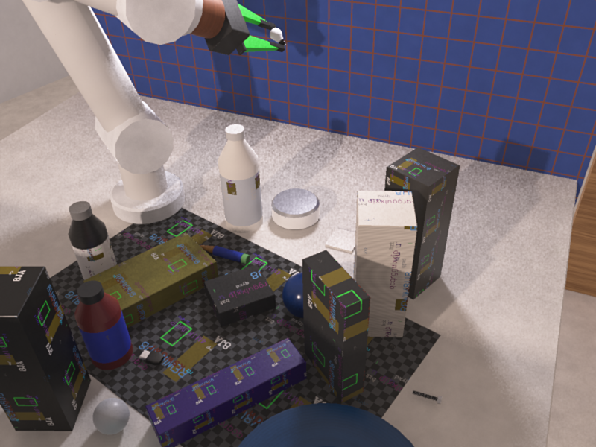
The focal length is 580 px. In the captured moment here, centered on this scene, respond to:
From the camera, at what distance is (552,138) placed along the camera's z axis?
107.8 cm

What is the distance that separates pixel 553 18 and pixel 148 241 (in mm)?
775

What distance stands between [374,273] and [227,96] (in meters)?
0.738

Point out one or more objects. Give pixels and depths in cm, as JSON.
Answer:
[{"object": "box", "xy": [37, 354], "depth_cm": 62.4}, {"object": "ball", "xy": [111, 416], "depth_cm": 68.4}, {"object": "bottle", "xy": [240, 182], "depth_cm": 94.0}]

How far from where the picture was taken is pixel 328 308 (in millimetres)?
664

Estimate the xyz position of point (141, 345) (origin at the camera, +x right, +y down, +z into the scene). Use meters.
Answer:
(-0.220, 0.172, 0.815)

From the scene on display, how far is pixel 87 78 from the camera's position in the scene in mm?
864

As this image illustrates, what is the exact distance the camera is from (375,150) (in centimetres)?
121.0

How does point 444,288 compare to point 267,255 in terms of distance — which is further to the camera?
point 267,255

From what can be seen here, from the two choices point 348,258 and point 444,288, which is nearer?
point 444,288

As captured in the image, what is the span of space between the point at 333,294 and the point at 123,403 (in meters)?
0.295

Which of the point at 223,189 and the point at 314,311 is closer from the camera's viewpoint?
the point at 314,311

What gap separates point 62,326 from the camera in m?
0.686

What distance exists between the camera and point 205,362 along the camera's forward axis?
78.8cm

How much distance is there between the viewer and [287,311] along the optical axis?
33.81 inches

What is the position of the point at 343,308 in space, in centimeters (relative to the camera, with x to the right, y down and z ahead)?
(4.9, 9.3, 62.8)

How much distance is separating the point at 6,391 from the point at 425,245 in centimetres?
55.8

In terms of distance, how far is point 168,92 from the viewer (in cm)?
139.7
